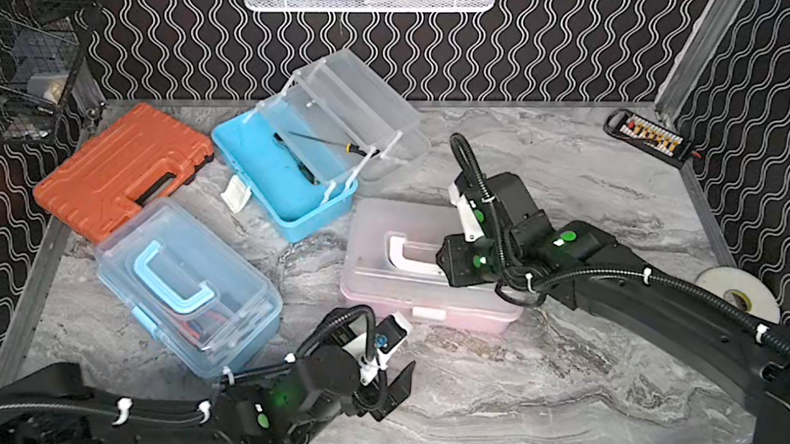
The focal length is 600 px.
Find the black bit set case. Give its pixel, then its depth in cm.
(639, 131), 116.4 cm
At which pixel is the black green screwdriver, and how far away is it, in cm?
(282, 141), 106.0 cm
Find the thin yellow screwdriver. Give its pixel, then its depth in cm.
(350, 148), 104.2 cm
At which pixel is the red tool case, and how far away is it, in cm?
(155, 153), 107.8 cm
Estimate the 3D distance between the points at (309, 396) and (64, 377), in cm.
23.5
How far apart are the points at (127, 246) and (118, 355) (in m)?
0.169
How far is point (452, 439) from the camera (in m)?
0.830
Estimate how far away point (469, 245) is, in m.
0.762
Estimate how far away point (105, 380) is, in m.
0.877
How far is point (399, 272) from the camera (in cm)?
85.1
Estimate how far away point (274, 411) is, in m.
0.651
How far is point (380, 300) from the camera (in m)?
0.875
